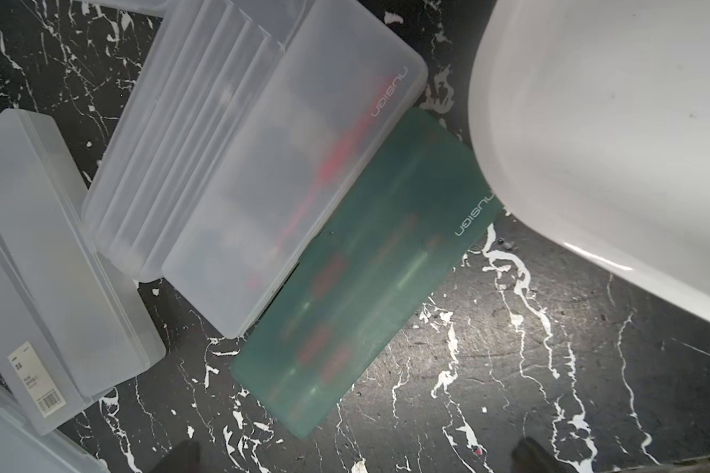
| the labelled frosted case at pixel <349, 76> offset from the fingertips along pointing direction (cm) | 15.1 |
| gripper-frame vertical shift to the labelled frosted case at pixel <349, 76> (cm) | up 7.8 |
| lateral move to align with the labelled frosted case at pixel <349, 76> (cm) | left 0.8 |
